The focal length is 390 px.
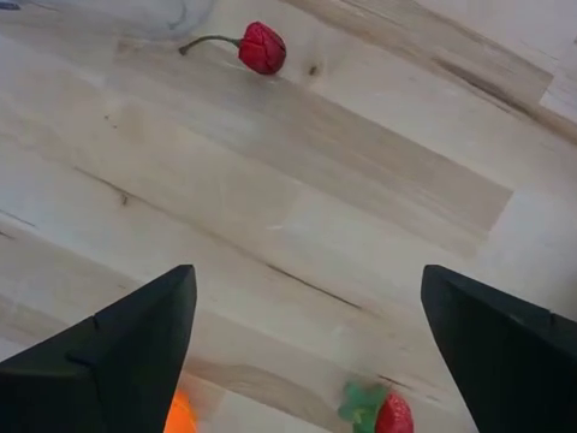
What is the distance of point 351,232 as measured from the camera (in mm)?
214

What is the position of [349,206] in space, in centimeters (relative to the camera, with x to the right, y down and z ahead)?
(3.2, -0.6, 21.1)

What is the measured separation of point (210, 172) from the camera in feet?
0.680

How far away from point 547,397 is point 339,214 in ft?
0.491

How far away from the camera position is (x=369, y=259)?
8.58 inches

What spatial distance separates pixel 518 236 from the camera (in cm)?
21.5

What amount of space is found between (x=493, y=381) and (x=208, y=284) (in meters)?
0.167

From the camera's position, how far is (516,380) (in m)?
0.074

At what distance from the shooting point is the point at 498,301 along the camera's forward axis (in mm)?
83

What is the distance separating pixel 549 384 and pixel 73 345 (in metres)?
0.079

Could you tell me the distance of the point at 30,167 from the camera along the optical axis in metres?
0.207

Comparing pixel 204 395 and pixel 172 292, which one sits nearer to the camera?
pixel 172 292

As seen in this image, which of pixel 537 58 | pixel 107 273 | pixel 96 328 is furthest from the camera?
pixel 107 273

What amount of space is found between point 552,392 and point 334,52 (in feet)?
0.557

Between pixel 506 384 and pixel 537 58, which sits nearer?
pixel 506 384

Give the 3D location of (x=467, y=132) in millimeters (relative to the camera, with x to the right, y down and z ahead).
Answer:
(91, -43, 202)

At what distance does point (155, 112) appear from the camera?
7.87 inches

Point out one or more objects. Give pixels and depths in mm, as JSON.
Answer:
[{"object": "strawberry", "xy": [393, 413], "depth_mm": 213}, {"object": "cherry", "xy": [260, 48], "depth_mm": 178}]
